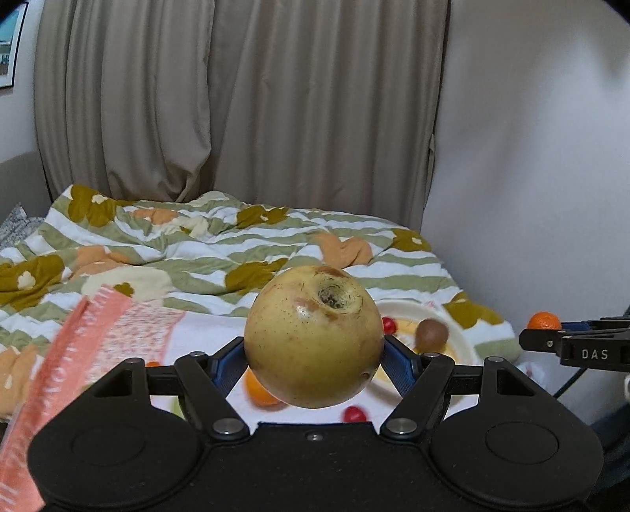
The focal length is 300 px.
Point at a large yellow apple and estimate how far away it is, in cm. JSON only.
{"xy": [314, 336], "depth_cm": 11.2}
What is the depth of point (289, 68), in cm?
110.8
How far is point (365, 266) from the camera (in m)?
1.001
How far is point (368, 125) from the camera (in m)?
1.295
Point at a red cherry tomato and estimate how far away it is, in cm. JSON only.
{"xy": [354, 412], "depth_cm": 30.1}
